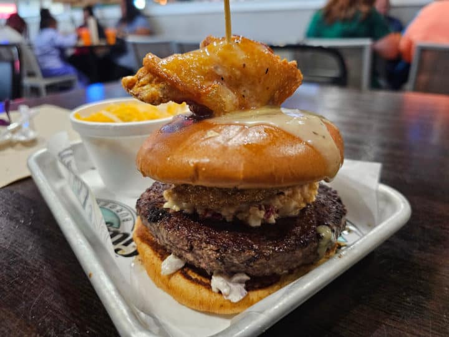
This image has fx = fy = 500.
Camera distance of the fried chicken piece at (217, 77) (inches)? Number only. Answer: 10.7
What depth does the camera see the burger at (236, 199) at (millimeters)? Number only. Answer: 280
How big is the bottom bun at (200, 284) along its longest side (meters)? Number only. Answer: 0.104
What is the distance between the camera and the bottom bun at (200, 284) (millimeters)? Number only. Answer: 276
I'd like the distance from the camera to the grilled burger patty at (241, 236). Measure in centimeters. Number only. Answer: 27.6
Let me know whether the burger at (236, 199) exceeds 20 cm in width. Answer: No
